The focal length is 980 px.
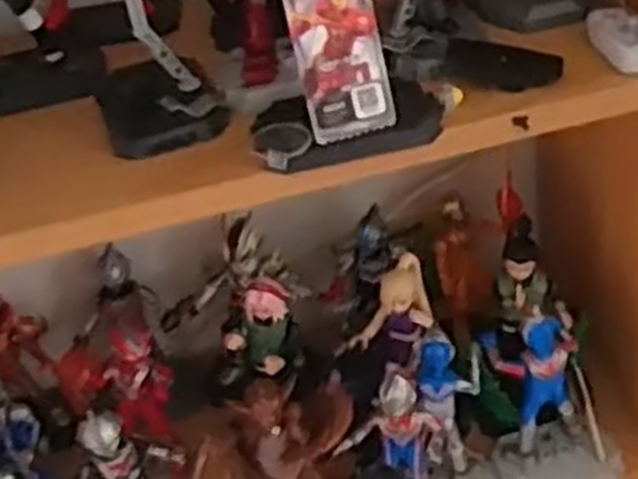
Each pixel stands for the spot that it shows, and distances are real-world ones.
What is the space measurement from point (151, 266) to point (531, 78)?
0.874ft

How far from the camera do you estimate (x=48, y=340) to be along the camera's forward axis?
0.58 m

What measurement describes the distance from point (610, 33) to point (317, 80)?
0.392 ft

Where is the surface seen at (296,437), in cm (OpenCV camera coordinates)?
(-1.0, 9.0, 45.4)

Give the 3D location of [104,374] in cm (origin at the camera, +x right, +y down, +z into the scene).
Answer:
(-11.0, 6.9, 52.2)

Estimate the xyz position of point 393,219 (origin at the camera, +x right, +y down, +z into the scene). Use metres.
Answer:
(0.043, -0.012, 0.573)

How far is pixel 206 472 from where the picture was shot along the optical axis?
1.485ft

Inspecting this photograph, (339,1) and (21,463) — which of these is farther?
(21,463)

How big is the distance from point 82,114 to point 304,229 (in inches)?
7.02

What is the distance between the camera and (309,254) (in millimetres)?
563

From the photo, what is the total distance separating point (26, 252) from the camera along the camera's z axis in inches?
13.39

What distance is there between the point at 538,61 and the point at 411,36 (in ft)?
0.18

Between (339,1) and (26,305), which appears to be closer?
(339,1)

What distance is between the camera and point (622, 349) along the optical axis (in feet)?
1.72

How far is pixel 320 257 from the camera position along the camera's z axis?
565 mm

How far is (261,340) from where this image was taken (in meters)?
0.51

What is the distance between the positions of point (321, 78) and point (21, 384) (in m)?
0.31

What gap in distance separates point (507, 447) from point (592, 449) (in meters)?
0.04

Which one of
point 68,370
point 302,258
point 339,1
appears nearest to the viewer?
point 339,1

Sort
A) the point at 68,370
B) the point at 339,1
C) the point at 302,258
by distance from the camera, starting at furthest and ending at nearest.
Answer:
the point at 302,258 → the point at 68,370 → the point at 339,1

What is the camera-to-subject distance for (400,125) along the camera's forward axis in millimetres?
353

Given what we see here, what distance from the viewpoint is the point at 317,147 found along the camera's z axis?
0.35m
